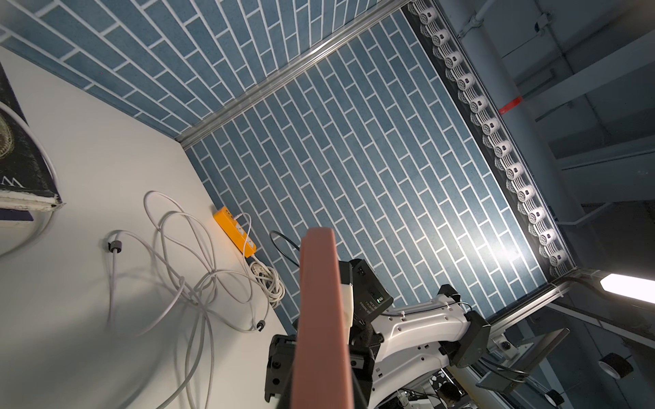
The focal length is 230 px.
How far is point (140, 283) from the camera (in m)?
0.316
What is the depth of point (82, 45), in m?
0.380
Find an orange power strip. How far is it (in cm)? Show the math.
Position in the image: (230, 226)
Edges: (218, 210), (252, 254)
Apparent size = sqrt((252 - 218)**2 + (254 - 210)**2) = 56 px
Actual size ~ 15.8 cm
Depth = focal length * actual size / apparent size = 230 * 15.8 / 56 = 64.9 cm
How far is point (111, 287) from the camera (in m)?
0.276
